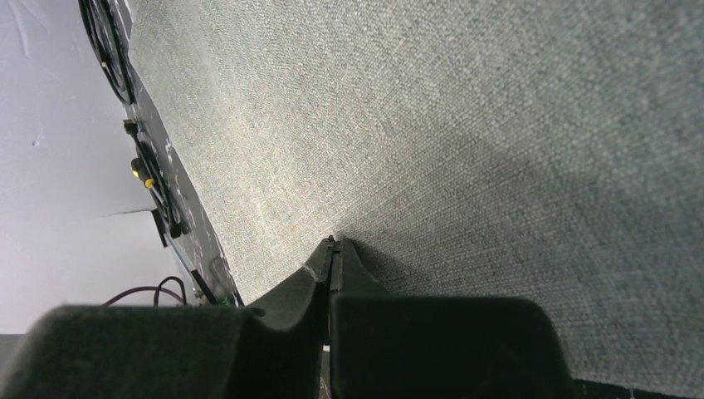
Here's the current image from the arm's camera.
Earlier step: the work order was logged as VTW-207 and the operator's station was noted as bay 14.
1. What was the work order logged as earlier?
The work order was logged as VTW-207.
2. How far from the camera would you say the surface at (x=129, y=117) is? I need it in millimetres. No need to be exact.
541
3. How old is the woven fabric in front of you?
I can't tell the fabric's age from a photo.
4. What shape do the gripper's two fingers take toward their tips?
They narrow to a point where they meet.
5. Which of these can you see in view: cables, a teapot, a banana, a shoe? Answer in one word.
Cables
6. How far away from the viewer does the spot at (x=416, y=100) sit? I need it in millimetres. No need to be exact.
94
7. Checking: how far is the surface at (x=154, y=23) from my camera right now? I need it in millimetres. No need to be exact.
243
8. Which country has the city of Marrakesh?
Morocco
